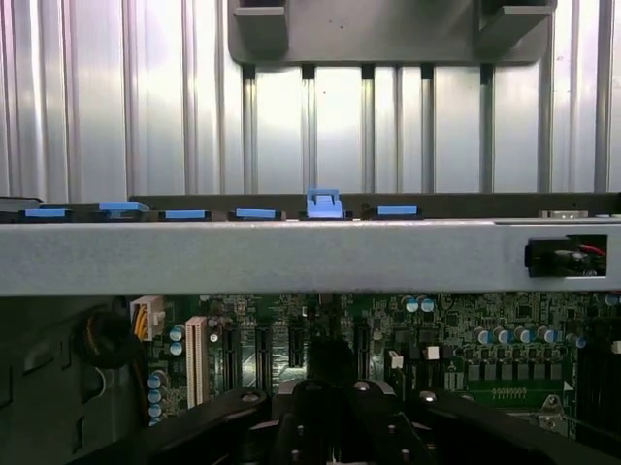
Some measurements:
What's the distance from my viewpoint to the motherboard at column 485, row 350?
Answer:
24.1 centimetres
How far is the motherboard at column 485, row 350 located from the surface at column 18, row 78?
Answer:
35.1 centimetres
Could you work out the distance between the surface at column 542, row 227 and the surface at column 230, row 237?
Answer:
7.3 centimetres
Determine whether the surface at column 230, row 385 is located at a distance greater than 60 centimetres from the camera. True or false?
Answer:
False
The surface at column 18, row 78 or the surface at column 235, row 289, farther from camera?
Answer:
The surface at column 18, row 78
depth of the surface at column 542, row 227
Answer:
8.9 centimetres
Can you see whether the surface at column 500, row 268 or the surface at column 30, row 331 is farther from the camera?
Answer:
The surface at column 30, row 331
